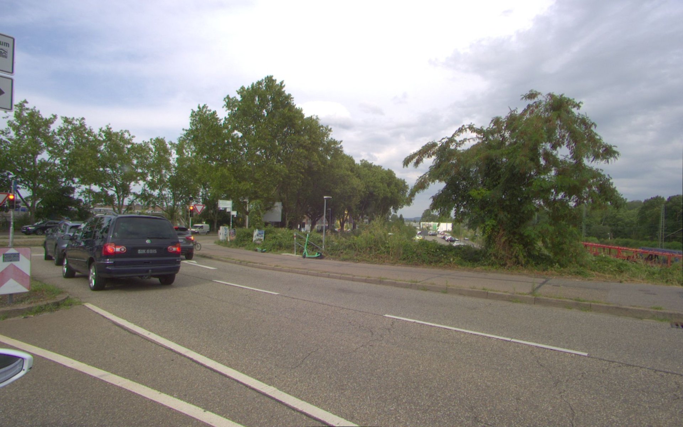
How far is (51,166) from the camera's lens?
133 feet

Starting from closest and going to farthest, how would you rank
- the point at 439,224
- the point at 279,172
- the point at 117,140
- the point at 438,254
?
the point at 439,224 → the point at 438,254 → the point at 279,172 → the point at 117,140

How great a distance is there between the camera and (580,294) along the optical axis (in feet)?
25.6

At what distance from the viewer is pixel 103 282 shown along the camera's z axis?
7.82 meters

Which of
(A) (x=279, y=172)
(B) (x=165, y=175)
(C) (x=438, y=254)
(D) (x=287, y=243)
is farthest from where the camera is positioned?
(B) (x=165, y=175)

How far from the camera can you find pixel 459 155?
11.1m

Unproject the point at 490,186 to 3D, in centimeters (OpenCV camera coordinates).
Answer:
(530, -116, 1244)

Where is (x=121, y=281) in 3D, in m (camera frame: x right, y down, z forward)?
(-5.83, 1.55, 9.22)

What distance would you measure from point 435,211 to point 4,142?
51047mm

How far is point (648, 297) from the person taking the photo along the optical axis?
759 cm

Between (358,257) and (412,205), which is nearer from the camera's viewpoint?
(412,205)

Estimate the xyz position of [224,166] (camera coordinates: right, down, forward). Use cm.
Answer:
(-1453, -636, 4342)

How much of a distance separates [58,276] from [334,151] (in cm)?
6070

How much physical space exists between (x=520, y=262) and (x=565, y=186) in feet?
9.79

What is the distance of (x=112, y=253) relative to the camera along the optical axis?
7.60 meters

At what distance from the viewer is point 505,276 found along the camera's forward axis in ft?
35.1

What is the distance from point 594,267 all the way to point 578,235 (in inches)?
44.5

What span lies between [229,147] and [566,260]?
134ft

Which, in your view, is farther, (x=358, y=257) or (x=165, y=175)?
(x=165, y=175)

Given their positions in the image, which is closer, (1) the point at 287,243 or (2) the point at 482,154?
(2) the point at 482,154

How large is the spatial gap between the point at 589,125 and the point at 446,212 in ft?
15.4

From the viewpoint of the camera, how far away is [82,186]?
4390cm

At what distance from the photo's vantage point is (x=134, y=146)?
168ft
